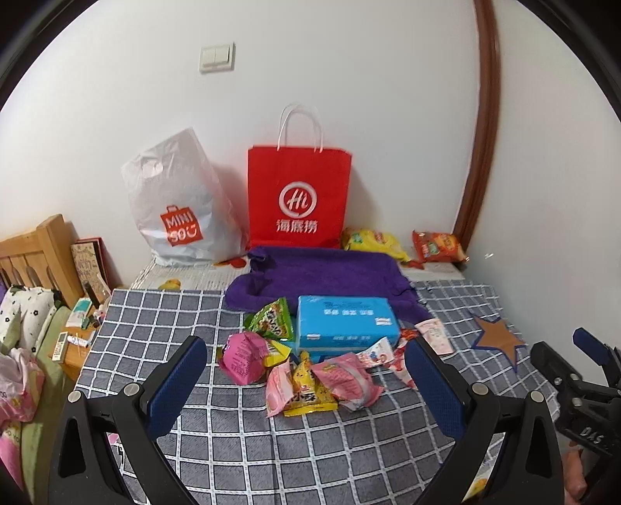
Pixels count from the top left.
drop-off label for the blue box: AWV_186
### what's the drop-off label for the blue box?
it's AWV_186

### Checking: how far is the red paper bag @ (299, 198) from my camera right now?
52.0 cm

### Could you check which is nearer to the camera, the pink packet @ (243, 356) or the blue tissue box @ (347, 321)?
The pink packet

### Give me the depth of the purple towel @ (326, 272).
55.0 cm

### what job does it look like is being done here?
it looks like snack packets and other things are being sorted or tidied up, maybe into the bags.

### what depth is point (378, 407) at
26.9 cm

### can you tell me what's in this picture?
a checked grey cloth with a blue box, colourful snack packets and a purple cloth on it, with a red paper bag and a white plastic bag standing against the wall behind.

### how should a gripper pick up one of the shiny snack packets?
pinch it gently by a crimped edge so the contents don't get crushed.

